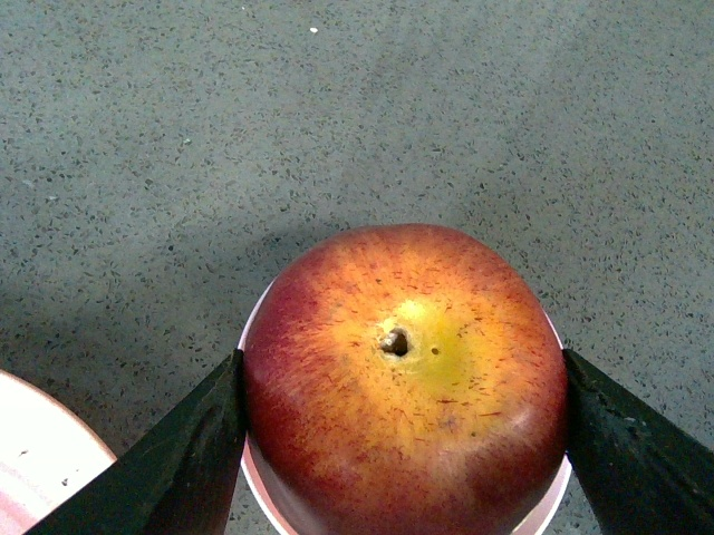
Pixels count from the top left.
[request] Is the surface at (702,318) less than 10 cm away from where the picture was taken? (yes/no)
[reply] No.
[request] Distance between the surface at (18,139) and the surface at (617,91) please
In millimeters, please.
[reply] 345
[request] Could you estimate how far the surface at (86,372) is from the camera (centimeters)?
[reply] 16.9
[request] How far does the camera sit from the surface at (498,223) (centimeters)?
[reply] 23.0
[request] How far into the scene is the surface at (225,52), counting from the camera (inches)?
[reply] 9.7
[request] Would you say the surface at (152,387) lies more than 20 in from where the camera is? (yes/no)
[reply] No.
